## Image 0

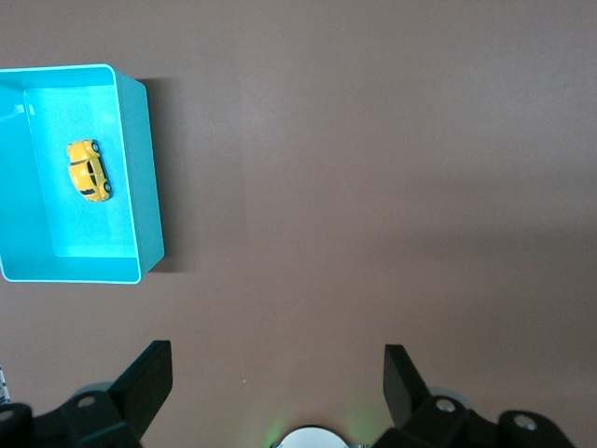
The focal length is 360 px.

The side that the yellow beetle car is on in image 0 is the left.
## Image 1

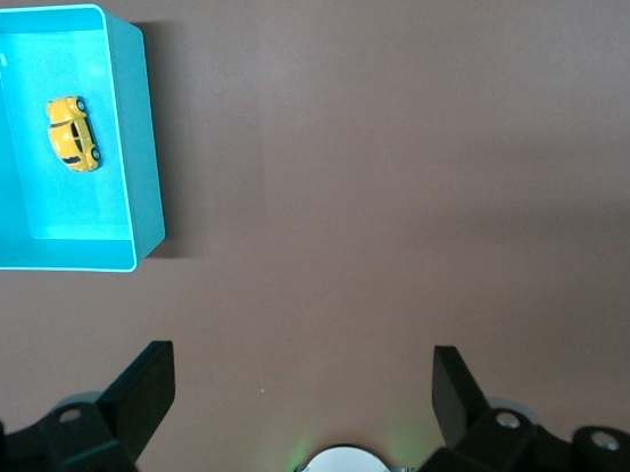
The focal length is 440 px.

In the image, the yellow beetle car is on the left.
